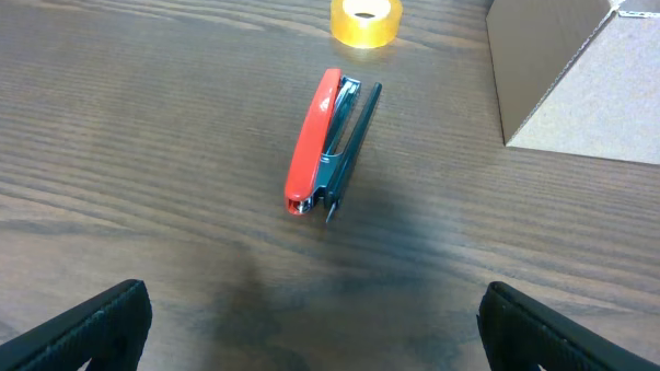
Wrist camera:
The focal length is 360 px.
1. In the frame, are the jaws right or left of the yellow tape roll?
left
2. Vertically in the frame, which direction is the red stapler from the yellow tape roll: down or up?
down
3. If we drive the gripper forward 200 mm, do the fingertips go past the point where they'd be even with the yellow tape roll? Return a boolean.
false
